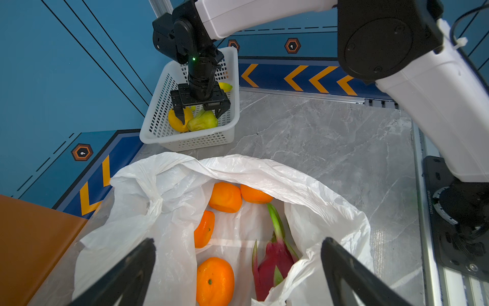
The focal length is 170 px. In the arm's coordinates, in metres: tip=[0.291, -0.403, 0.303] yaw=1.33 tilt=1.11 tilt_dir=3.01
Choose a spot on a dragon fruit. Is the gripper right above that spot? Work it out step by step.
Dragon fruit: at (272, 259)
Going straight down, the gripper lands at: (267, 272)
Gap right in the picture ≈ 0.010 m
Gap up in the picture ≈ 0.016 m
Picture right, in the arm's axes = (cos(yaw), sin(yaw)) = (cos(1.33), sin(1.33)) = (0.238, 0.971)
Picture up, in the arm's axes = (-sin(yaw), cos(yaw)) = (-0.971, 0.238)
Move = gap right * picture right + gap up * picture up = 0.010 * (0.238, 0.971) + 0.016 * (-0.971, 0.238) = (-0.013, 0.014) m
Target = tip + move = (0.291, -0.403) + (-0.013, 0.014) = (0.278, -0.389) m
Distance to move = sqrt((-0.013)^2 + 0.014^2) = 0.019 m
Lined up (within 0.02 m)? 0.019 < 0.02, so yes
